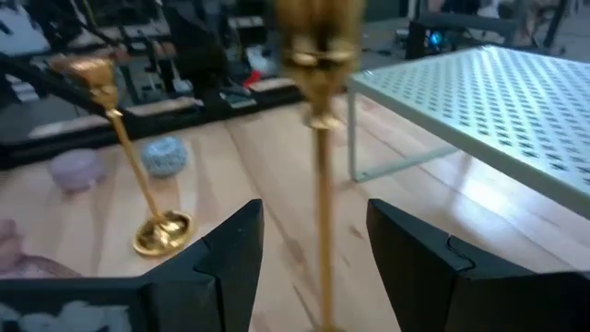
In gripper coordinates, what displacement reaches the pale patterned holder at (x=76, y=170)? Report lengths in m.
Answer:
0.308 metres left / 0.094 metres down / 0.281 metres forward
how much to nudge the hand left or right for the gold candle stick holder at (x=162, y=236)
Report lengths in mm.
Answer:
150 millimetres left
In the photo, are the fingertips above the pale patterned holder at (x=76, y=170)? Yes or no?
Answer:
no
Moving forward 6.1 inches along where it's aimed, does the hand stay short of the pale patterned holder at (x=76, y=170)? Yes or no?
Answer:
yes
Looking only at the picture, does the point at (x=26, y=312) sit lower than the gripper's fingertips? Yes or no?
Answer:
yes
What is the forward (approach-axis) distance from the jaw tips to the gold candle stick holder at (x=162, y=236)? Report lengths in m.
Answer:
~0.175 metres
